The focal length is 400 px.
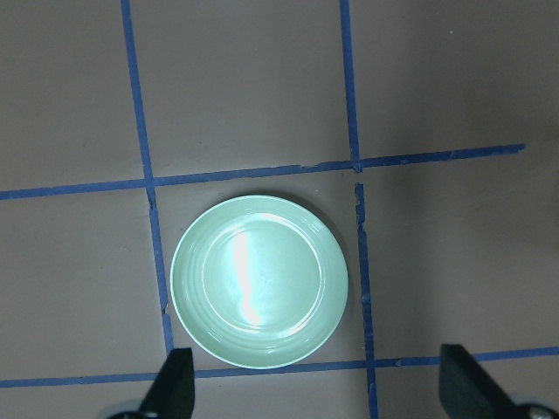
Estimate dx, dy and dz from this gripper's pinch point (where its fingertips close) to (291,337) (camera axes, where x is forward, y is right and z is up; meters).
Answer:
(0.322, -0.002, -0.095)

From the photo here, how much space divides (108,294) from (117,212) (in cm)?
10.3

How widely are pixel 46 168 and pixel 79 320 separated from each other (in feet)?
0.629

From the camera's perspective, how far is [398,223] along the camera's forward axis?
46.8 cm

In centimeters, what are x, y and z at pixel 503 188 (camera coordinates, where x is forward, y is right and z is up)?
(45.8, 25.0, 2.3)

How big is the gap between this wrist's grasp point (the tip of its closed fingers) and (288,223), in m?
0.312

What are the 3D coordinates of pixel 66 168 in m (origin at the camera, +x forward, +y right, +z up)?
(0.479, -0.257, 0.047)

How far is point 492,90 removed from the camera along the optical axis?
44.6cm

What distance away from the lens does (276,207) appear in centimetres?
46.5

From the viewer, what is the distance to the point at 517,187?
45.7 cm

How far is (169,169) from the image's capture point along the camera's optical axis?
0.474 metres

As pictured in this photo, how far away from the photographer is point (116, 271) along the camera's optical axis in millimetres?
492

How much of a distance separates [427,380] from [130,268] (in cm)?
38.5

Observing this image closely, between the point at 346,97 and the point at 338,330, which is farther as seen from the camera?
the point at 338,330

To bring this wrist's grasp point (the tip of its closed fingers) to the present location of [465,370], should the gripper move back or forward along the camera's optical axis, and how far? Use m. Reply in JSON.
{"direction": "back", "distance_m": 0.032}

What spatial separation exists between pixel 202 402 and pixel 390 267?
0.948 feet

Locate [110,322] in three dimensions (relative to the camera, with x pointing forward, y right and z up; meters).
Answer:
(0.500, -0.214, -0.141)

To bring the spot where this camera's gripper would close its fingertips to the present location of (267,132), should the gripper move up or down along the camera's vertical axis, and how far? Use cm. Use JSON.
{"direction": "up", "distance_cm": 14.6}

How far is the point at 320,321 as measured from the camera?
474 millimetres

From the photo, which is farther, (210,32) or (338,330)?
(338,330)

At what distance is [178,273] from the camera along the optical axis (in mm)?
474

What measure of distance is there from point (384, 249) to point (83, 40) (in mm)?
422

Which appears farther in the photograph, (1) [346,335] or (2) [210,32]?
(1) [346,335]

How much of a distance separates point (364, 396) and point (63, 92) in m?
0.511

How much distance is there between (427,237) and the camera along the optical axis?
0.469m
